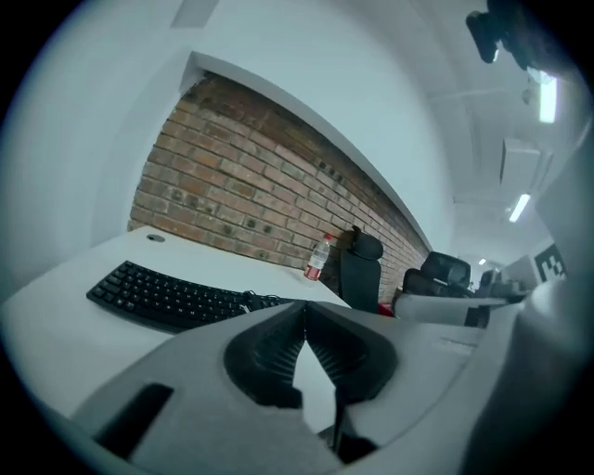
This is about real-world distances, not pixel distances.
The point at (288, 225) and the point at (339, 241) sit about 37.3 centimetres from each other.
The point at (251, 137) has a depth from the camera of 53.3 centimetres.
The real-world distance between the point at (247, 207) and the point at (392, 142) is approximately 101.8 centimetres.
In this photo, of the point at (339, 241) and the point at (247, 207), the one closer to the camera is the point at (247, 207).
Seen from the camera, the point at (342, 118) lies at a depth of 54.6 centimetres.
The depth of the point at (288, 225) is 70.2 centimetres.
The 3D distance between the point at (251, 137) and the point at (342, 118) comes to 44.0 centimetres.
